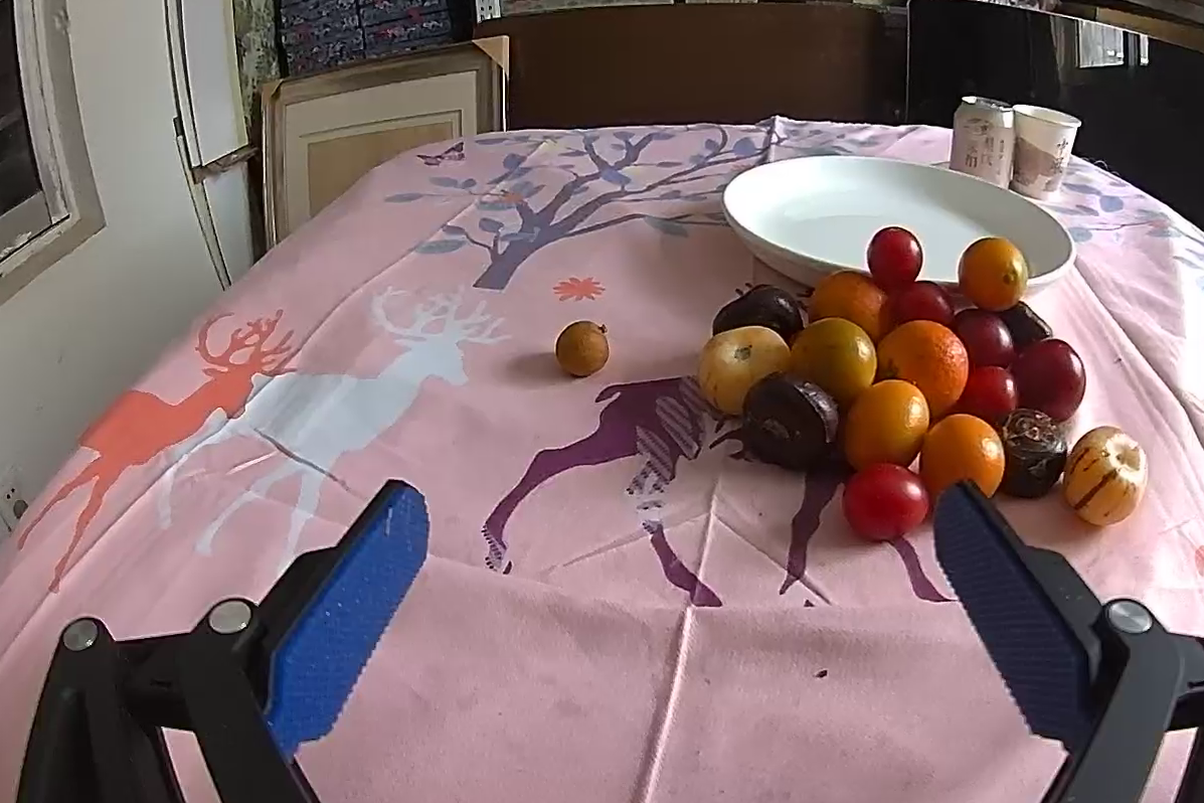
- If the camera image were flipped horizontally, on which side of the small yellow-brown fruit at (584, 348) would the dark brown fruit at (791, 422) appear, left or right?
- Left
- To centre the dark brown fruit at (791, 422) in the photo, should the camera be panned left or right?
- Right
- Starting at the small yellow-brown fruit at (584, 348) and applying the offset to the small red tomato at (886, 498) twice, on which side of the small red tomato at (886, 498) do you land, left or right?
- Right
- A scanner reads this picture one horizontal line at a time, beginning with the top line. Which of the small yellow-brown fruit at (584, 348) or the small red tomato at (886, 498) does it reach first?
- The small yellow-brown fruit
